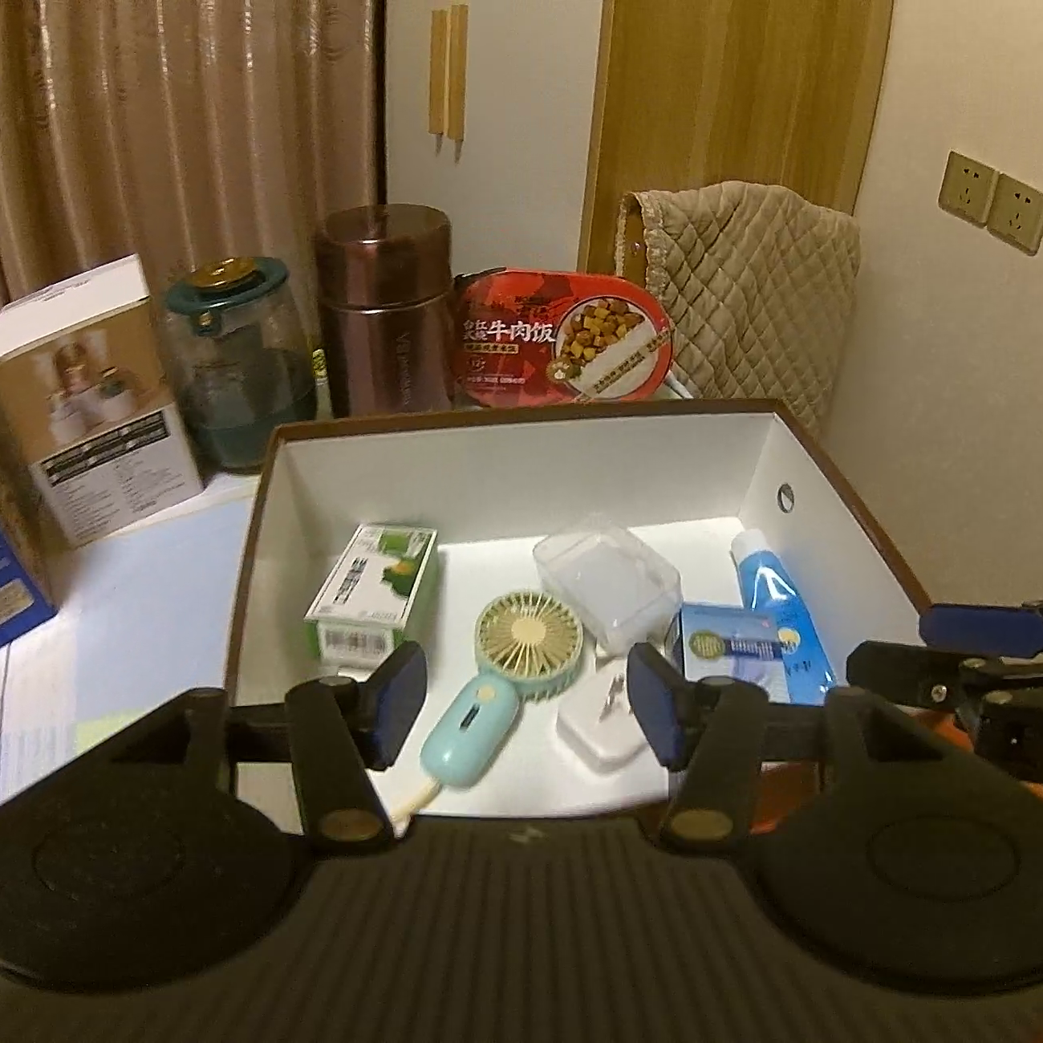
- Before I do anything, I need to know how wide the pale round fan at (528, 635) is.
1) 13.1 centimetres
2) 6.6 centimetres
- 2
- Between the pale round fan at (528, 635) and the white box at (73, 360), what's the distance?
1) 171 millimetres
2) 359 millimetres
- 2
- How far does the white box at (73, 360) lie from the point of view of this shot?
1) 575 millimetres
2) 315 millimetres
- 2
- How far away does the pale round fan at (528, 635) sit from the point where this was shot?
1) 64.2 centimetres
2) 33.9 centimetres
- 2
